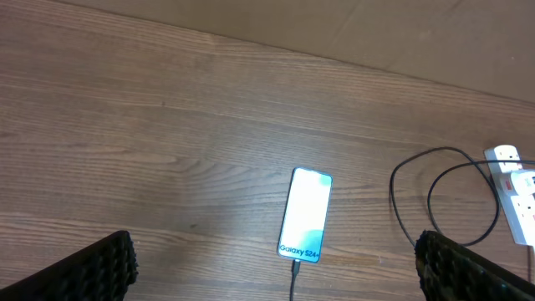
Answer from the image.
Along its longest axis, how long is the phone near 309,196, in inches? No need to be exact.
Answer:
6
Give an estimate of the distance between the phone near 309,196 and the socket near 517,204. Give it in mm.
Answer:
445
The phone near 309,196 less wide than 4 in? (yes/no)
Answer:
Yes
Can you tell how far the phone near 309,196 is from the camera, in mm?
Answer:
494
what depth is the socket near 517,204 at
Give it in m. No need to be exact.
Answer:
0.56
